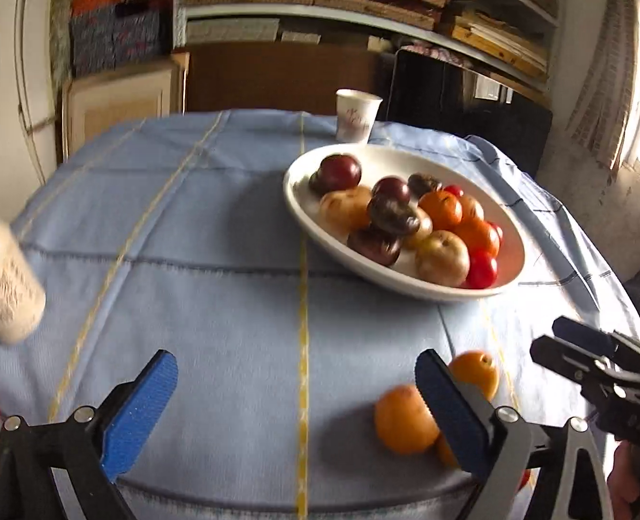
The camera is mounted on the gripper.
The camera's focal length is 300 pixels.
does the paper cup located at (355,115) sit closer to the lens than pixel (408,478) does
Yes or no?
no

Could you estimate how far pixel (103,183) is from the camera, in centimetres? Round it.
29 cm

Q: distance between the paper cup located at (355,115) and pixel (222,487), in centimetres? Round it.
47 cm

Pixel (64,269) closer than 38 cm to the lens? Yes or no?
yes

